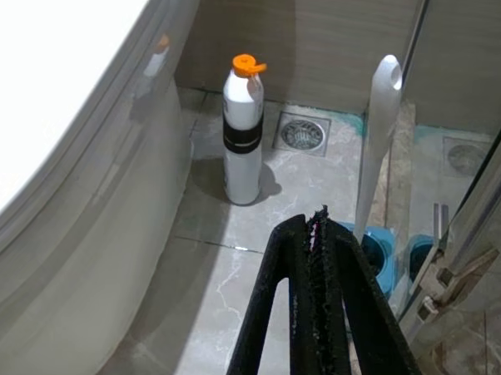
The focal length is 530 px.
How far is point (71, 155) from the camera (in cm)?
40.6
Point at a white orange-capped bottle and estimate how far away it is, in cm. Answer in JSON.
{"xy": [241, 94], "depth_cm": 71.2}
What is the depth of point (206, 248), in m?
0.853
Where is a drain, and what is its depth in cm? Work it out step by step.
Pixel: (300, 133)
Edges: (281, 130), (323, 139)
Size in pixels = √((323 − 281)² + (139 − 130)²) = 43 px
Actual size ≈ 7.8 cm
Distance from the camera = focal length × actual size / size in pixels = 530 × 7.8 / 43 = 96.1 cm
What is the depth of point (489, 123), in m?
0.389
